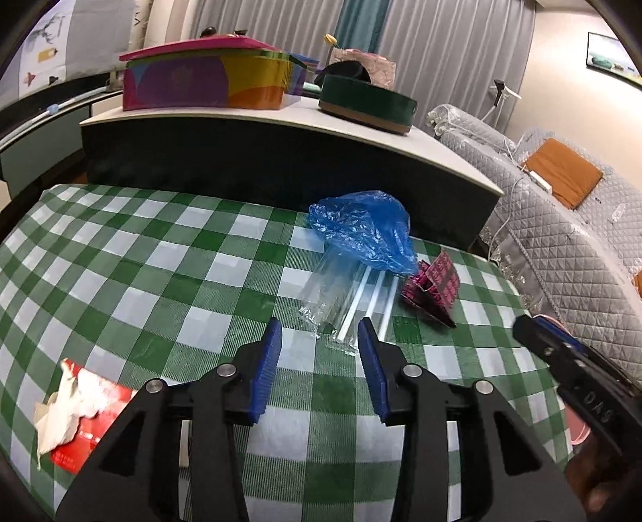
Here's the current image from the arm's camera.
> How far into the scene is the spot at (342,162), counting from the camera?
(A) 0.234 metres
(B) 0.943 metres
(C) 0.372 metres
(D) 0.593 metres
(A) 0.234 metres
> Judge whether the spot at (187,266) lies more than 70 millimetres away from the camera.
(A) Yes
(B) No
(A) Yes
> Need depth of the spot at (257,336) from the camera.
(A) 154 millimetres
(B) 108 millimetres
(A) 154 millimetres
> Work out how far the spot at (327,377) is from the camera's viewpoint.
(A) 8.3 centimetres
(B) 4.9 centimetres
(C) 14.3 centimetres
(C) 14.3 centimetres
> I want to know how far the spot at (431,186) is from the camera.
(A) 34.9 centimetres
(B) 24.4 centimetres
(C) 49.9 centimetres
(B) 24.4 centimetres
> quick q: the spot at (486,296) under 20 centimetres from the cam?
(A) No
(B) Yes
(A) No
